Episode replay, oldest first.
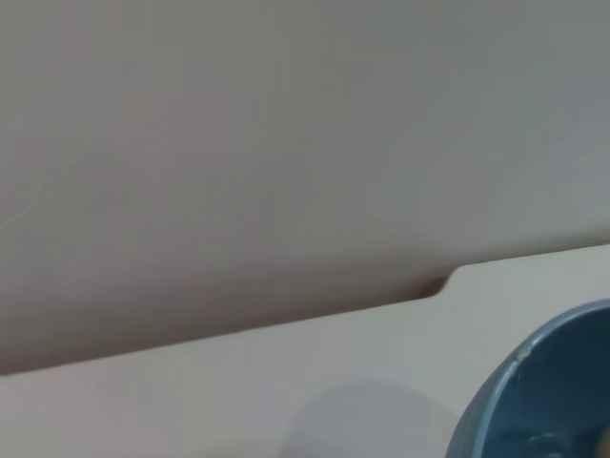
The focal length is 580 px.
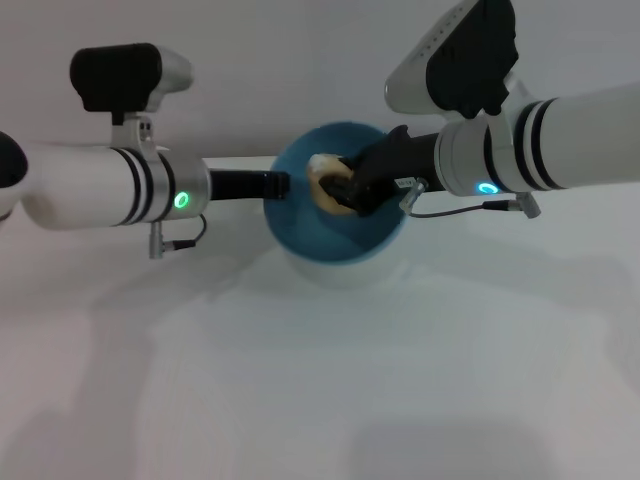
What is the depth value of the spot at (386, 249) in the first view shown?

~42.6 cm

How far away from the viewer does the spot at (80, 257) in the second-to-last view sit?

~29.3 cm

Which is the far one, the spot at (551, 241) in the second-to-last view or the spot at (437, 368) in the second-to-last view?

the spot at (551, 241) in the second-to-last view

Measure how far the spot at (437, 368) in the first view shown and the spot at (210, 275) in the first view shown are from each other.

~15.8 cm

